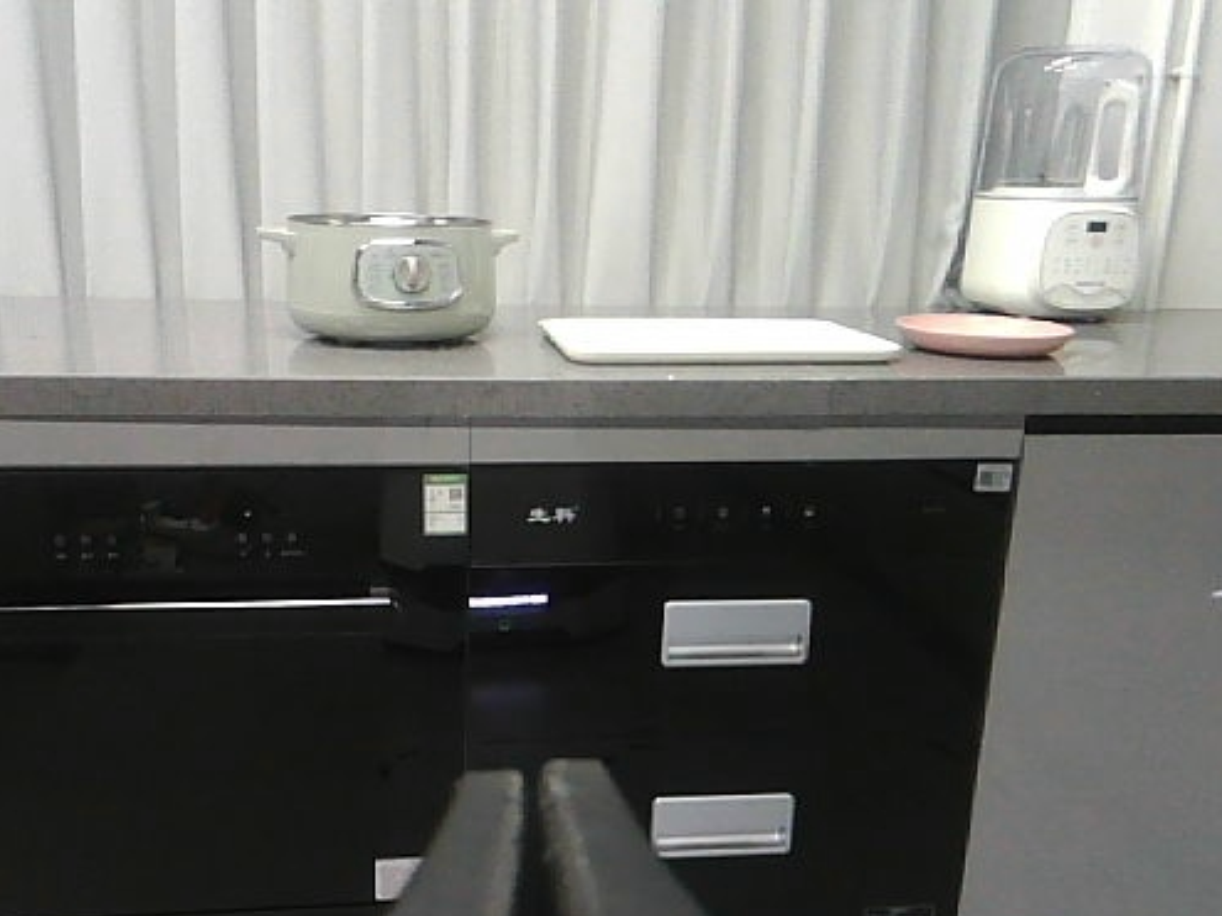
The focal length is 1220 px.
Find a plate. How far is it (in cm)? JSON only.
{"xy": [981, 334], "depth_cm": 134.6}
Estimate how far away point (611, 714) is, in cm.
133.5
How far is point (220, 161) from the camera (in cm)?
170.8
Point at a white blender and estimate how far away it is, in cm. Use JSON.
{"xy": [1052, 223], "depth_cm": 164.5}
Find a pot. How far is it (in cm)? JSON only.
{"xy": [371, 277], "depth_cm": 131.2}
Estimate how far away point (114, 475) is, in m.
1.192
